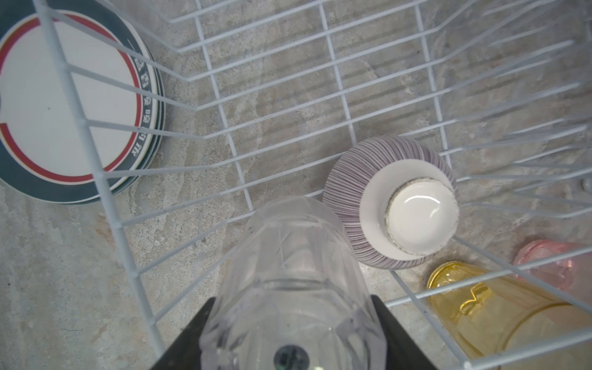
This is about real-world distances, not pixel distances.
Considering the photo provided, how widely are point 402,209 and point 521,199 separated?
191 mm

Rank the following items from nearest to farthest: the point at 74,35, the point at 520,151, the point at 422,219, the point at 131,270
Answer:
the point at 131,270, the point at 422,219, the point at 74,35, the point at 520,151

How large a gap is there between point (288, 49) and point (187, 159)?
0.487ft

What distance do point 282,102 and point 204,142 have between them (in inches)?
3.53

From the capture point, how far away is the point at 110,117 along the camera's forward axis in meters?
0.20

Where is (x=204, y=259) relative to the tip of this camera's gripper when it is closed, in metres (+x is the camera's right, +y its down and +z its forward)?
(-0.094, 0.020, 0.132)

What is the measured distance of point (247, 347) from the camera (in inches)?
2.70

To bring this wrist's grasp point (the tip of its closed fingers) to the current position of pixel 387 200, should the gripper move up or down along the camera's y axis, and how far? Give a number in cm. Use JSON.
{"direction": "up", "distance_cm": 4.5}

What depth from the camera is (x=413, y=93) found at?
0.21 meters

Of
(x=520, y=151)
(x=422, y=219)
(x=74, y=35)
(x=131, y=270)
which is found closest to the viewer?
(x=131, y=270)

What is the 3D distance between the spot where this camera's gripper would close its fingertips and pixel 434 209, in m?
0.11

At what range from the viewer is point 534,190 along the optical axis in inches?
8.59

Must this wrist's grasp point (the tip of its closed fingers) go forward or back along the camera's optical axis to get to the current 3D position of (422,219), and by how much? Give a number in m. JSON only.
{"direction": "forward", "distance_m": 0.043}

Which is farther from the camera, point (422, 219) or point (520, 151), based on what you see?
point (520, 151)

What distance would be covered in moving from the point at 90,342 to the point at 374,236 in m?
0.33

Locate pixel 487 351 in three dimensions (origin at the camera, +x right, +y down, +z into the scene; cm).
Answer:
(13.9, 10.6, 14.6)

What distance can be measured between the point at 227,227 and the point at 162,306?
0.11 metres

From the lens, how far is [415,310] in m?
0.23

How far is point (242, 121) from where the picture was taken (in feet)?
0.71

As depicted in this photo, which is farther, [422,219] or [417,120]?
[417,120]

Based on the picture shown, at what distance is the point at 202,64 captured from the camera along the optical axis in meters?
0.21

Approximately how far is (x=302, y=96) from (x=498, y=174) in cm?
21.9

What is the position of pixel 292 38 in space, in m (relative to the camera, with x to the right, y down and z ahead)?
(0.001, -0.143, 0.209)

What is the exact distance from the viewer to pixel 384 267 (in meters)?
0.17

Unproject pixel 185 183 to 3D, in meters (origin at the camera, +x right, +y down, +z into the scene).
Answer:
(-0.112, -0.007, 0.220)

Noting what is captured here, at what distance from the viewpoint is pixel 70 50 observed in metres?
0.19

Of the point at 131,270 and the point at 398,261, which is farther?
the point at 398,261
